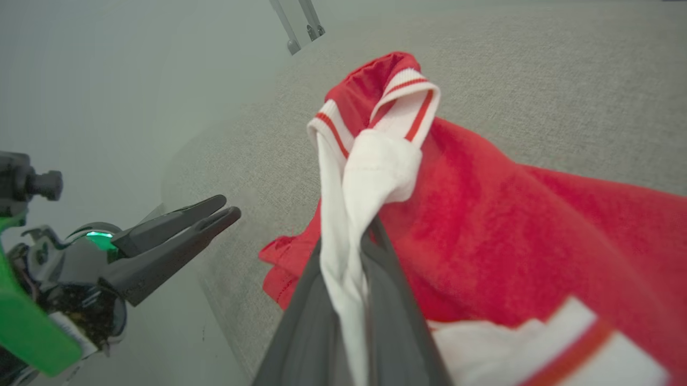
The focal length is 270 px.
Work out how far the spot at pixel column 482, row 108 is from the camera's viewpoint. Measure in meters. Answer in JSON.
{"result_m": 0.211}
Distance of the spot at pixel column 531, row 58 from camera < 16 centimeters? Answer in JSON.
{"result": false}
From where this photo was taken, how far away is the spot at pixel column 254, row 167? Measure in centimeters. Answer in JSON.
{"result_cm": 28.8}
